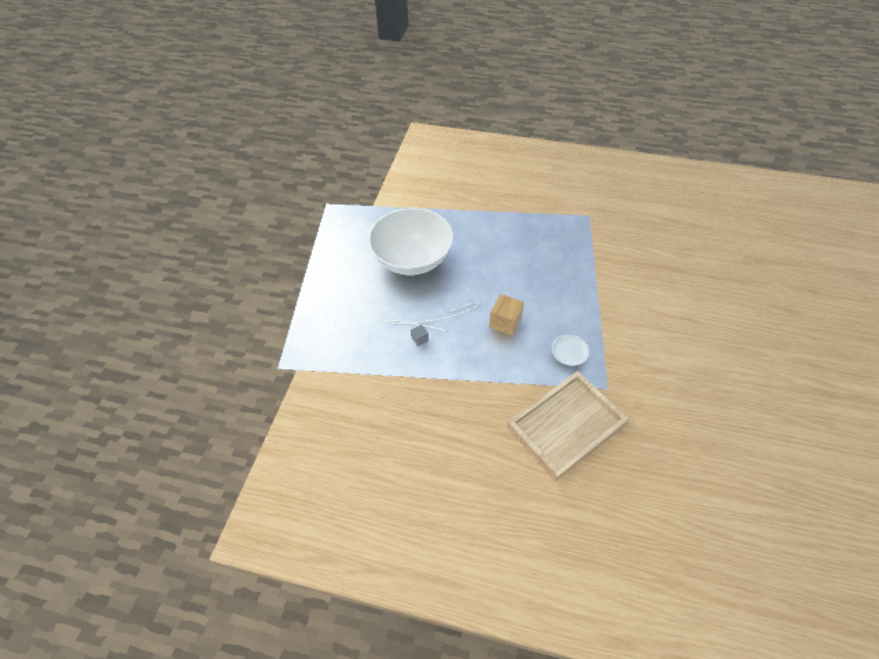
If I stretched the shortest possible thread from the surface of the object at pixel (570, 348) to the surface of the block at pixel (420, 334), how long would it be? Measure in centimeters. 21
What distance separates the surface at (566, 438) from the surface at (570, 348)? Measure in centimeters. 17
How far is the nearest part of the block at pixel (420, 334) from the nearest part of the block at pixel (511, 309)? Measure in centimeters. 11
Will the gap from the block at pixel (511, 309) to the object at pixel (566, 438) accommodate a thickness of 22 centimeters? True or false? False
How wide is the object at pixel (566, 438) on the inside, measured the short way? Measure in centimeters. 10
